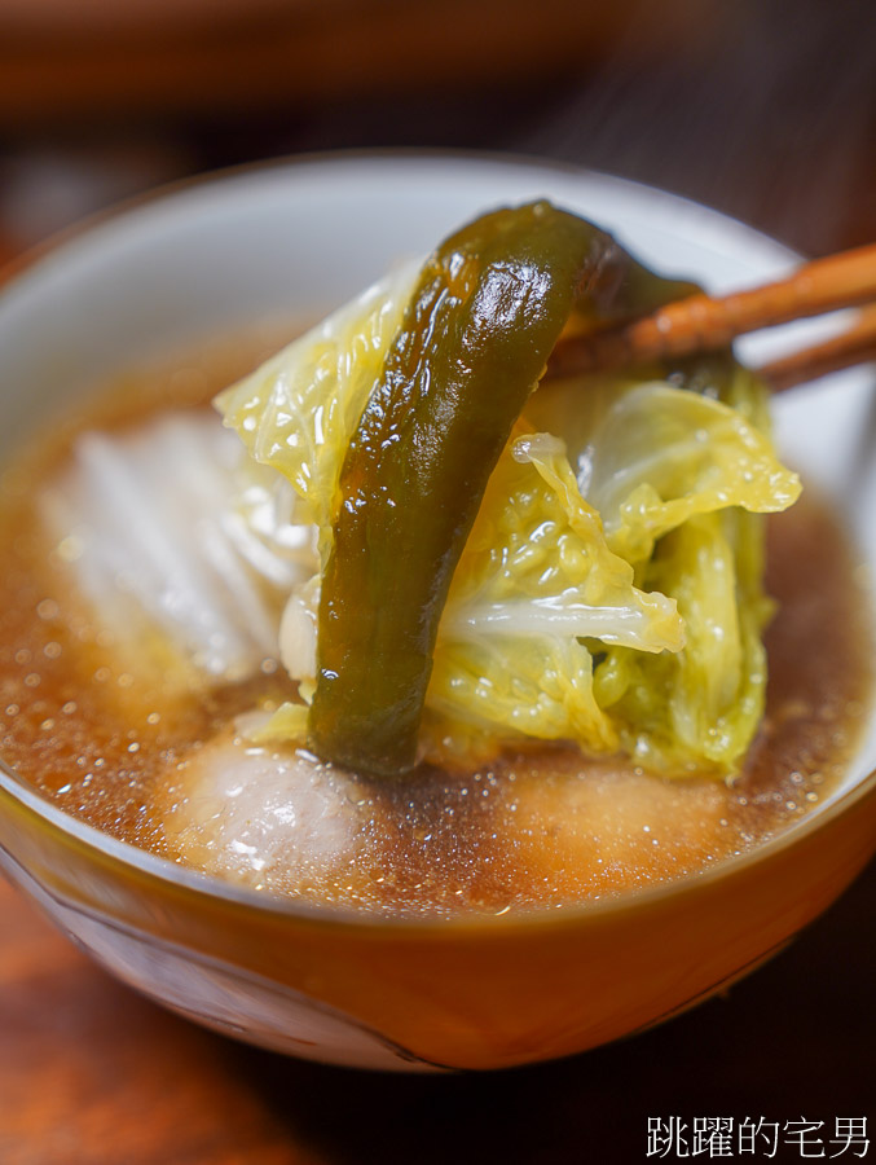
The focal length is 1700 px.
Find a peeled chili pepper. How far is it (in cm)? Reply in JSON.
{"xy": [445, 454], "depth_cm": 17.6}
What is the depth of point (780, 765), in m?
0.200
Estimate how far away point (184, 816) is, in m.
0.186
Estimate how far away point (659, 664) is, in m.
0.194
